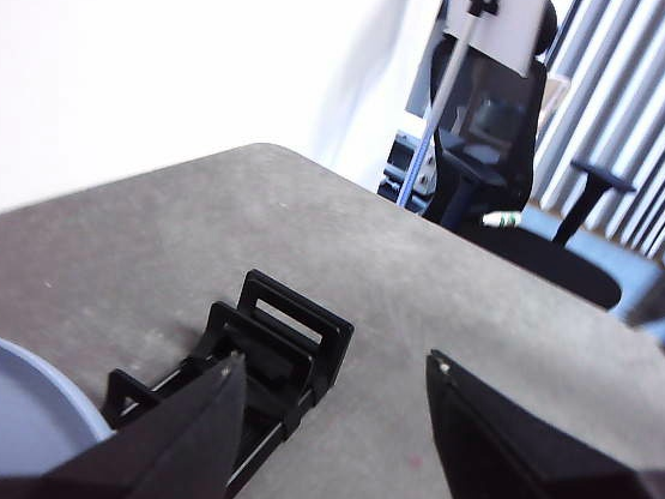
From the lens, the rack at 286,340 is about 0.509 m away.
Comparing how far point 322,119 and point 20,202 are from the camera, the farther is point 322,119.
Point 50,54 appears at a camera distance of 0.590 m.
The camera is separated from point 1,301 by 0.513 m.
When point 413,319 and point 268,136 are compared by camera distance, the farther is point 268,136.
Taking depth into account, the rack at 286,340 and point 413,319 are 0.213 m apart.
